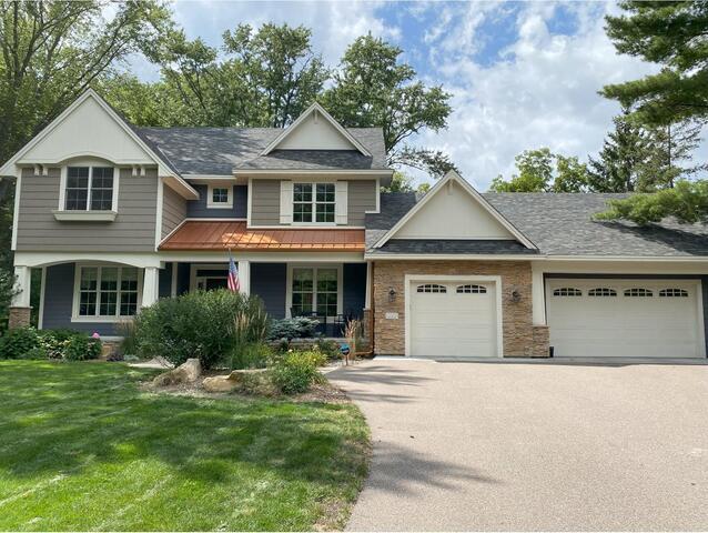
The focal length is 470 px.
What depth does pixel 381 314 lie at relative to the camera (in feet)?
45.0

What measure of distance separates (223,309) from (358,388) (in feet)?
10.6

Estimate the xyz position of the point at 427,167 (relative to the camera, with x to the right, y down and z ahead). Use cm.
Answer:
(510, -687, 3256)

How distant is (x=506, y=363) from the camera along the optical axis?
12422 millimetres

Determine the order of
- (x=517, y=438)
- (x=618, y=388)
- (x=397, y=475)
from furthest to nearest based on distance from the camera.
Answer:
(x=618, y=388)
(x=517, y=438)
(x=397, y=475)

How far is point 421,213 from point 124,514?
12092mm

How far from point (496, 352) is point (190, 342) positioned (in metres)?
8.54

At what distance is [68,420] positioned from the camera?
610 centimetres

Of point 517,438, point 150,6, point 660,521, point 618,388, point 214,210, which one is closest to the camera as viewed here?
point 660,521

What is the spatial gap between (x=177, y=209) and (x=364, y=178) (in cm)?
666

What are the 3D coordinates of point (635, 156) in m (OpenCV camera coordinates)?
(21.13, -8.30, 35.38)

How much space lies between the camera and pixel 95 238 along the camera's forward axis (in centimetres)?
1503

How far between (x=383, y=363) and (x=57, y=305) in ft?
38.5

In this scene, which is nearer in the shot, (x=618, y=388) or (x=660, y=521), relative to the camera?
(x=660, y=521)

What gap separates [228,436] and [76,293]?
13742mm

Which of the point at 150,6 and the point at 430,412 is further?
the point at 150,6

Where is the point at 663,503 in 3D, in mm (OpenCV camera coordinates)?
(2574, 1973, 3922)

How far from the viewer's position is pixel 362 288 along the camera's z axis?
16531mm

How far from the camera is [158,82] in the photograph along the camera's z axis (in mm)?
33750

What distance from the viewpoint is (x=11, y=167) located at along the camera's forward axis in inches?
599

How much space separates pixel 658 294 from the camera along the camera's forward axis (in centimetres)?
1452

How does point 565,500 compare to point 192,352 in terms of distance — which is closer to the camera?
point 565,500

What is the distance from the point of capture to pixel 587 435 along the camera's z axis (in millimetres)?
5836
